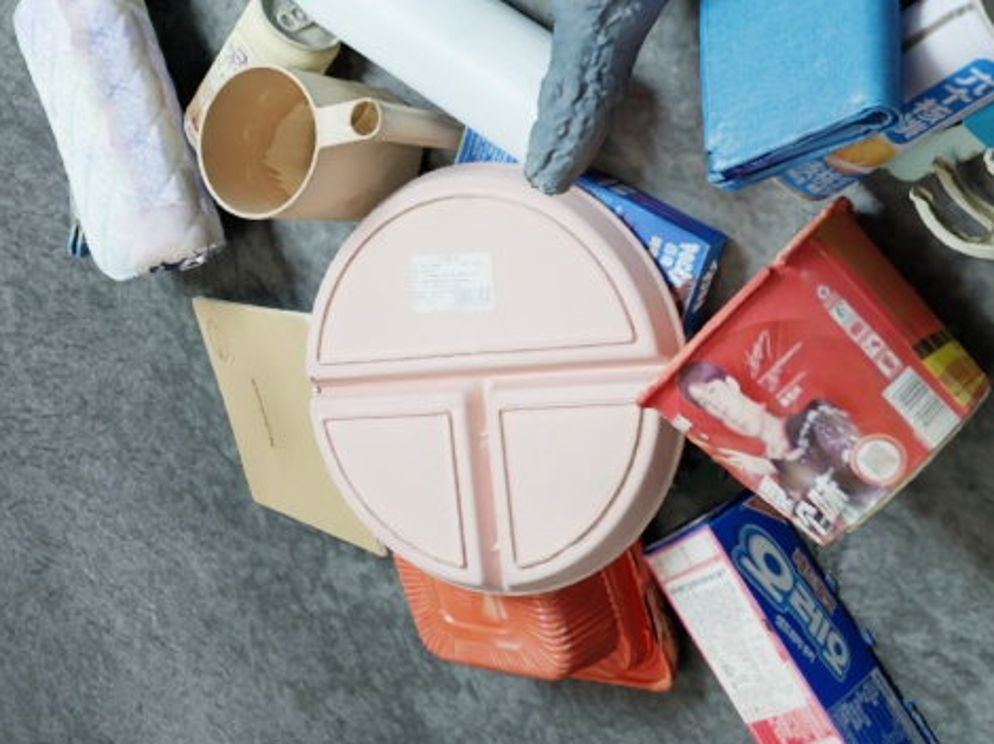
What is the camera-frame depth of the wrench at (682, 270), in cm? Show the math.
Edges: (475, 134), (713, 483)
True size across the line of sight ≈ 23.5 cm
Size in the image = √((713 − 475)² + (483 − 134)²) = 422 px
Focal length ≈ 1940 px
Depth = focal length × true size / size in the image = 1940 × 23.5 / 422 = 108.0 cm
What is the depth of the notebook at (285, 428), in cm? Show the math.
Edges: (194, 299), (384, 554)
True size across the line of sight ≈ 19.7 cm
Size in the image = √((384 − 194)² + (554 − 299)²) = 318 px
Depth = focal length × true size / size in the image = 1940 × 19.7 / 318 = 120.2 cm
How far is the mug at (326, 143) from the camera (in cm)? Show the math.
Edges: (193, 132), (461, 137)
True size across the line of sight ≈ 14.8 cm
Size in the image = √((461 − 193)² + (137 − 132)²) = 268 px
Depth = focal length × true size / size in the image = 1940 × 14.8 / 268 = 107.1 cm
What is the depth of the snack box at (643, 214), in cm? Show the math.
Edges: (464, 131), (704, 306)
True size across the line of sight ≈ 15.7 cm
Size in the image = √((704 − 464)² + (306 − 131)²) = 297 px
Depth = focal length × true size / size in the image = 1940 × 15.7 / 297 = 102.6 cm
